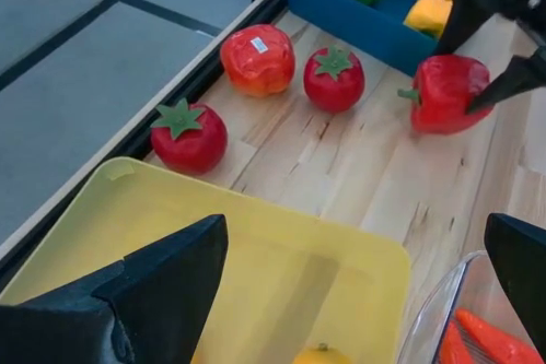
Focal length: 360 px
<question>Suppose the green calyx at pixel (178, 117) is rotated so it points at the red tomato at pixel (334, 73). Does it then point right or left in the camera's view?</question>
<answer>Right</answer>
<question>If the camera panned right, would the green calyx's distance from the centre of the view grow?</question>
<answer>Yes</answer>
